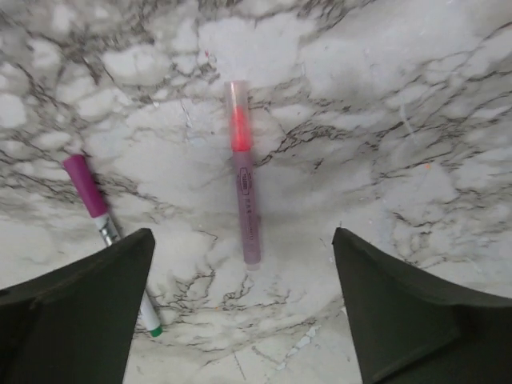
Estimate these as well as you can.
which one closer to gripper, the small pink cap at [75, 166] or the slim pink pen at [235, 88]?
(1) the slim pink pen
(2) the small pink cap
1
